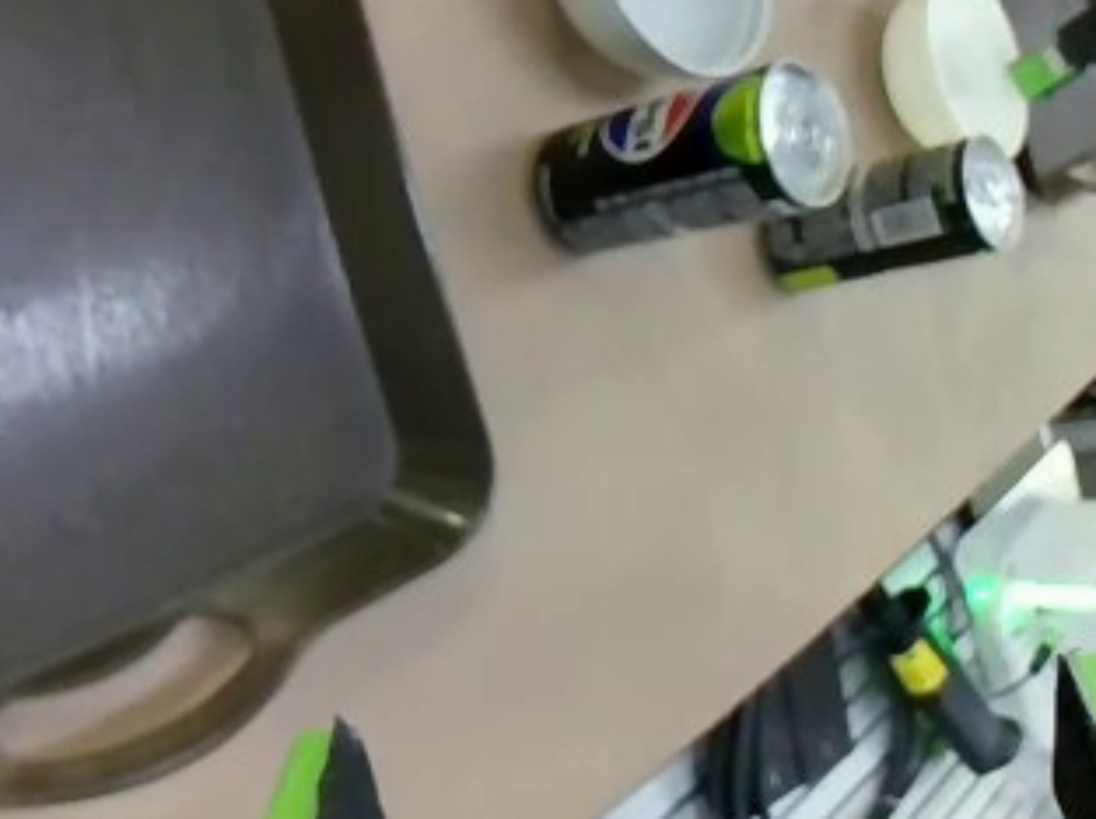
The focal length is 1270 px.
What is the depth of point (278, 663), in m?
0.369
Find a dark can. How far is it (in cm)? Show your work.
Position in the image: (754, 145)
Endpoints: (678, 91), (705, 225)
Size in pixels = sqrt((705 - 678)**2 + (225 - 91)**2) = 137 px
True size ~ 5.1 cm
Depth = focal length * true size / size in pixels = 1270 * 5.1 / 137 = 47.3 cm
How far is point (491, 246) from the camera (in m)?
0.511
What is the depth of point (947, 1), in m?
0.743
